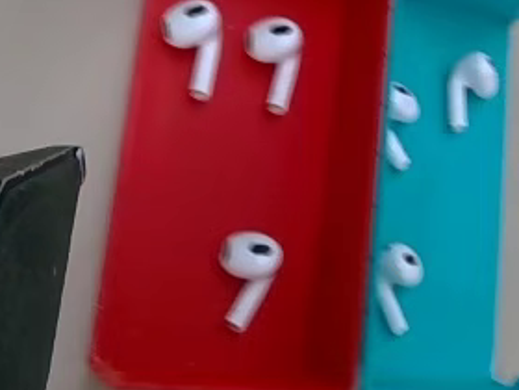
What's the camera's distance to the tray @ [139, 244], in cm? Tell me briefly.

Depth: 22.7 cm.

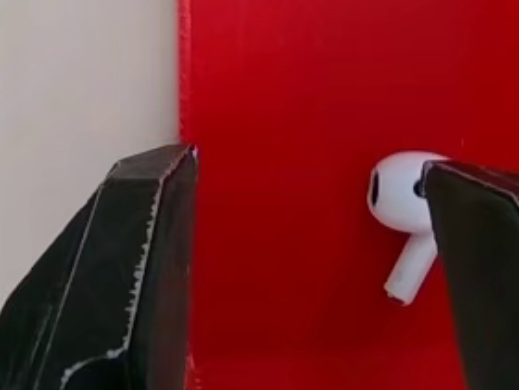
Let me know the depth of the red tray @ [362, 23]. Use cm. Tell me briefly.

Approximately 13.4 cm.

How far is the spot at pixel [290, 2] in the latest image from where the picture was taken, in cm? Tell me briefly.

13.0 cm.

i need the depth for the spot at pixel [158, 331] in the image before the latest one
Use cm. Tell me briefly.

Roughly 22.7 cm from the viewpoint.

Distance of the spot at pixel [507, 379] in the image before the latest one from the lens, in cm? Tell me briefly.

I'd say 27.6 cm.

